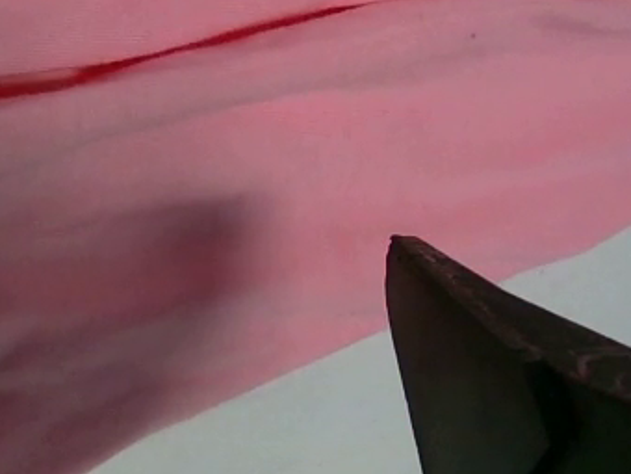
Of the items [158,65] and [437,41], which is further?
[437,41]

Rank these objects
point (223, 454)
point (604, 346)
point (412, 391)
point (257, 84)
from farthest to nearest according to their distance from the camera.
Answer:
point (223, 454) → point (257, 84) → point (412, 391) → point (604, 346)

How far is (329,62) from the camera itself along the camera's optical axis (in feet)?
0.596

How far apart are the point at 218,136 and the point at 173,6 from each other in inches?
1.34

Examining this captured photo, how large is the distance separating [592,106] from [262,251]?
139 mm

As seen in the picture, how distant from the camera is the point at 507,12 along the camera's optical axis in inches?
8.53

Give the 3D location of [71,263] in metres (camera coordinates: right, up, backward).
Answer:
(-0.055, -0.006, -0.159)

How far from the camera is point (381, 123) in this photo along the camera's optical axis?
205mm

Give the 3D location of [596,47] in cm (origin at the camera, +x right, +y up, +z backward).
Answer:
(9.3, 6.3, -25.3)

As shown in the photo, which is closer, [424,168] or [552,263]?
[424,168]

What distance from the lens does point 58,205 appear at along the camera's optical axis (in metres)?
0.152

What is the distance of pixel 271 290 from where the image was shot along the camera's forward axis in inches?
8.07

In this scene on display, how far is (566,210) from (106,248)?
18.3 cm

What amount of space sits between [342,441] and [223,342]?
74 millimetres

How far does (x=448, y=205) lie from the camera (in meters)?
0.237

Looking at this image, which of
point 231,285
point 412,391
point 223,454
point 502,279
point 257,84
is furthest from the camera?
point 502,279

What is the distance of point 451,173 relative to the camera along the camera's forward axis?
0.232m

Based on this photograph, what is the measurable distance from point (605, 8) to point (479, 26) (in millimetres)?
59

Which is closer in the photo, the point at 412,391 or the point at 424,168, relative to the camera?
the point at 412,391

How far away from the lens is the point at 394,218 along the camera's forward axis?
22.4 centimetres

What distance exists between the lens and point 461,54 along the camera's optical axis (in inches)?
8.32

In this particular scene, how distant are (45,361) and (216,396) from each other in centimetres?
5.8

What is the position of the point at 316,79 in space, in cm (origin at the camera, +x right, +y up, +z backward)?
(0.0, 4.0, -18.2)
